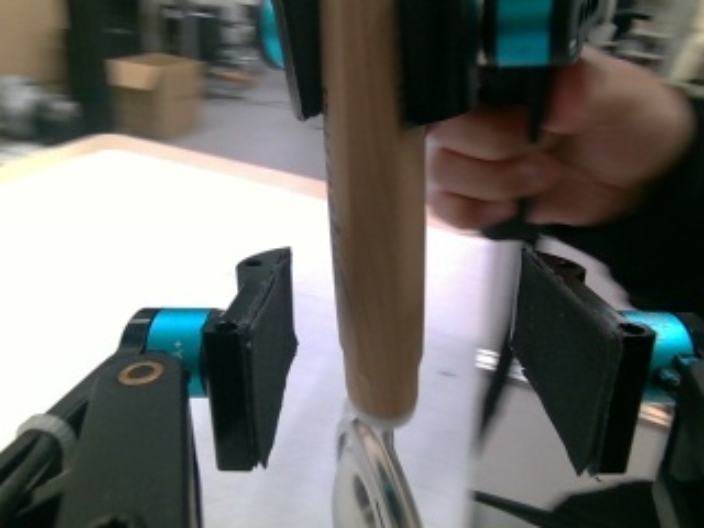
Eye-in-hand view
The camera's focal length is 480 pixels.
**Question:** Estimate the real-world distance between the spot at pixel [590, 408] and the spot at pixel [412, 280].
**Answer:** about 2.4 inches

**Question:** distance camera the spot at pixel [612, 463]
**Answer:** about 3.0 inches

**Question:** Is the separation between the spot at pixel [590, 408] and the camera under 2 inches? Answer yes or no.
**Answer:** no

